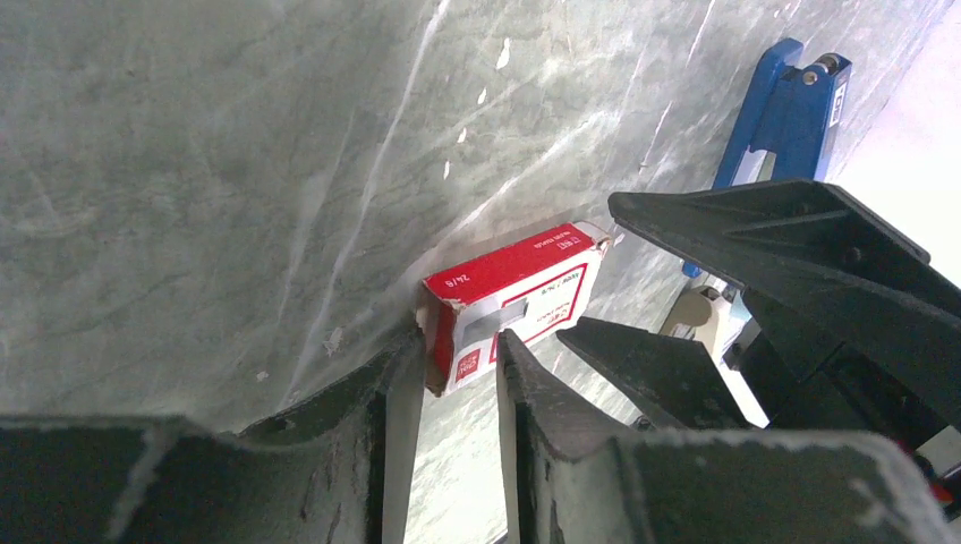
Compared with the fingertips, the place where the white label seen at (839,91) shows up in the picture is higher.
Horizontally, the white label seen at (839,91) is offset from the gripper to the right.
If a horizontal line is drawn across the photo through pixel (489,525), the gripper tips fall above it.
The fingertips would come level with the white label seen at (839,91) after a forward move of 129mm.
